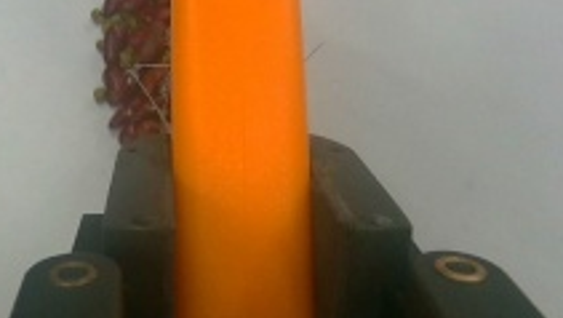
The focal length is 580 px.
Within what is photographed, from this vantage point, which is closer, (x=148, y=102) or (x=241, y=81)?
(x=241, y=81)

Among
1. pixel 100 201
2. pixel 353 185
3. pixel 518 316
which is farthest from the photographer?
pixel 100 201

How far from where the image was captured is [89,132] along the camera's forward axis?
0.20 meters

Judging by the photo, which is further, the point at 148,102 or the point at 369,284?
the point at 148,102

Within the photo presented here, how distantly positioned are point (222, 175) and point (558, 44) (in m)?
0.17

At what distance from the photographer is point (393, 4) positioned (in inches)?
8.56

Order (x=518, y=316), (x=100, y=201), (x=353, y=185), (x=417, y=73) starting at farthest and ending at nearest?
(x=417, y=73), (x=100, y=201), (x=353, y=185), (x=518, y=316)

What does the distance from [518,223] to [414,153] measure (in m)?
0.04

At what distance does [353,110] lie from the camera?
20.2cm

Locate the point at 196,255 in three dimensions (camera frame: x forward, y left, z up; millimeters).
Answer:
(83, 12, -14)

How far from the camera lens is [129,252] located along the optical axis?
0.238ft

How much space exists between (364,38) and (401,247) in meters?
0.14

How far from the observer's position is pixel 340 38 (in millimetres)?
212

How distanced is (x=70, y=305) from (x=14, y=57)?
6.65 inches

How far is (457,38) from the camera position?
0.21 metres

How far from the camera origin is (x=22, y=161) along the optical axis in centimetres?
19.0

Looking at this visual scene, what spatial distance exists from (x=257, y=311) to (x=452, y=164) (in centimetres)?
12.8

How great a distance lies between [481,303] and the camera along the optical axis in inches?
2.75

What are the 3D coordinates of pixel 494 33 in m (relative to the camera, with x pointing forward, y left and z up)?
(0.215, -0.072, 0.043)

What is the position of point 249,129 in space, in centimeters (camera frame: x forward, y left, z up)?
(7.8, 0.4, 0.4)

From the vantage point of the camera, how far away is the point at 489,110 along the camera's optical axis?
204 mm

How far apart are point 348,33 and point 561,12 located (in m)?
0.07

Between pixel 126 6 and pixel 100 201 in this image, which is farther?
pixel 126 6
